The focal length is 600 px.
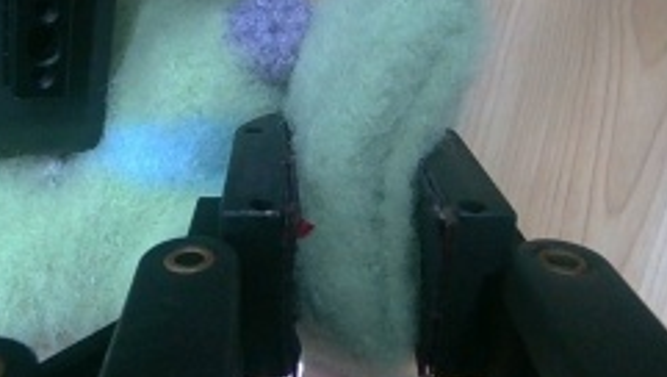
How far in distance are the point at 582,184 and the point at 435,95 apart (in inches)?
6.36

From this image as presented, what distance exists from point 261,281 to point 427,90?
1.41 inches

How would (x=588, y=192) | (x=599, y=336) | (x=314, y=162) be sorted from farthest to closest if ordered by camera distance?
(x=588, y=192)
(x=314, y=162)
(x=599, y=336)

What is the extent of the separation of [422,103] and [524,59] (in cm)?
17.9

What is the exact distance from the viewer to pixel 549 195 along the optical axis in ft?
0.756

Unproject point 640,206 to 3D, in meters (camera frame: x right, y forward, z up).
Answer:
(0.107, 0.220, -0.006)

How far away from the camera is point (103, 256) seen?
9.2 centimetres

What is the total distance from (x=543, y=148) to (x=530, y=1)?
6.5 cm

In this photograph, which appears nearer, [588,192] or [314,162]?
[314,162]

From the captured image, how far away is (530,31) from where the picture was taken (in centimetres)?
25.0

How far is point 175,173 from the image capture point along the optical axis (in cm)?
9.6

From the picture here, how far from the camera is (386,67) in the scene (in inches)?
3.26

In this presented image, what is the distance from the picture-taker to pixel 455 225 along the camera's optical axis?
7.2cm

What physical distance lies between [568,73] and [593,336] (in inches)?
7.88

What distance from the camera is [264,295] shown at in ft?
0.233

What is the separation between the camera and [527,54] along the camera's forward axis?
9.74 inches

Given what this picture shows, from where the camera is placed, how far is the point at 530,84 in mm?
244

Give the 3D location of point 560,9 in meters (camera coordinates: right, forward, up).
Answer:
(0.092, 0.248, 0.073)

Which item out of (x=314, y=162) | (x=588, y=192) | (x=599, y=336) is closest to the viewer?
(x=599, y=336)

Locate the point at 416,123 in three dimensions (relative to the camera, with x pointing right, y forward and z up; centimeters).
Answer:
(1.1, 8.5, 0.9)

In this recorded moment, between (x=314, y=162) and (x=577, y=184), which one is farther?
(x=577, y=184)
